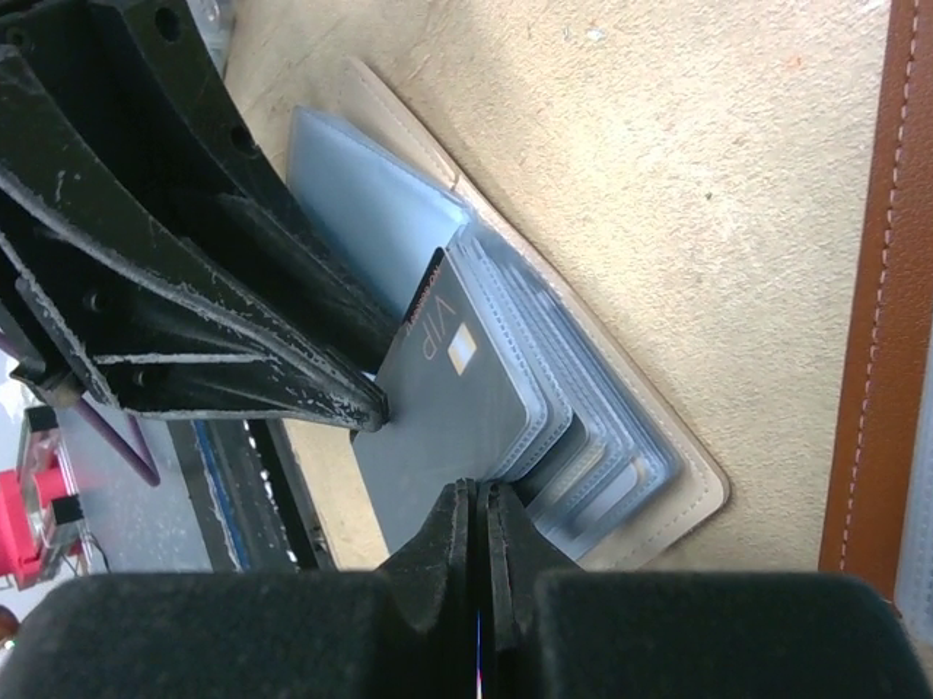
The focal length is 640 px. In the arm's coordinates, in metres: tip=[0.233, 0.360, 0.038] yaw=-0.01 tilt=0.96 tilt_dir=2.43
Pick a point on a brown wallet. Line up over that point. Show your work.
Brown wallet: pixel (903, 246)
Spot straight below the gripper: (556, 482)
Error right in the image ≈ 0.075 m
Error up in the image ≈ 0.061 m
Image right, in the arm's axes = (cos(yaw), sin(yaw)) = (cos(-0.01), sin(-0.01)) = (1.000, -0.010)
Image up, in the arm's axes = (-sin(yaw), cos(yaw)) = (0.010, 1.000)
Move = error right * image right + error up * image up = 0.075 * (1.000, -0.010) + 0.061 * (0.010, 1.000) = (0.076, 0.060) m
New position = tip + move = (0.233, 0.360) + (0.076, 0.060) = (0.309, 0.420) m
Length of the move = sqrt(0.076^2 + 0.060^2) = 0.097 m
Lined up to begin with (within 0.02 m)? 0.097 >= 0.02, so no
